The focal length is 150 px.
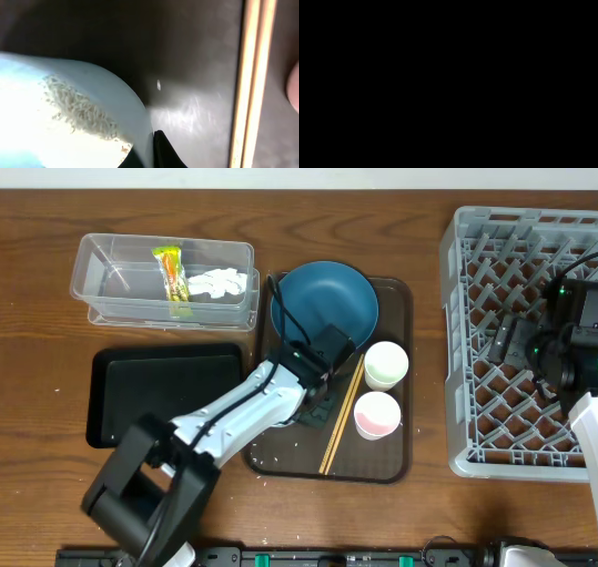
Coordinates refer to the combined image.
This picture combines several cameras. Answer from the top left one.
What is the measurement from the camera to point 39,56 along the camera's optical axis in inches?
4.19

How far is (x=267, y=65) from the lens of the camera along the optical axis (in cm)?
10.4

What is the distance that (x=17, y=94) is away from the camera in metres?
0.10

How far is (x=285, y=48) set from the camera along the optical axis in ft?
0.33

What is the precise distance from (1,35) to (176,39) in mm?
119

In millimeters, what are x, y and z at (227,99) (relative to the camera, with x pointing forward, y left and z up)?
(114, -58, -11)

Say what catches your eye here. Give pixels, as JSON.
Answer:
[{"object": "small pale-blue bowl", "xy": [70, 116]}]

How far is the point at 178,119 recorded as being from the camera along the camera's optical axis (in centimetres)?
12.0

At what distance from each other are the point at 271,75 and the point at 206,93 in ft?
0.15

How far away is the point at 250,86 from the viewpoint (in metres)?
0.11

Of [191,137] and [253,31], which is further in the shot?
[191,137]

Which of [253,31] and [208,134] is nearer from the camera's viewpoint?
[253,31]

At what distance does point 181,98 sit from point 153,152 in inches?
1.93

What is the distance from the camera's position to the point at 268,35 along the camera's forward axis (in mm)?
96

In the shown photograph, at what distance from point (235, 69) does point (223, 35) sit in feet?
0.09

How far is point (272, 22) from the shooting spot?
95 millimetres

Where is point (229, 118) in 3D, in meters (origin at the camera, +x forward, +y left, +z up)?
(0.119, -0.062, -0.027)
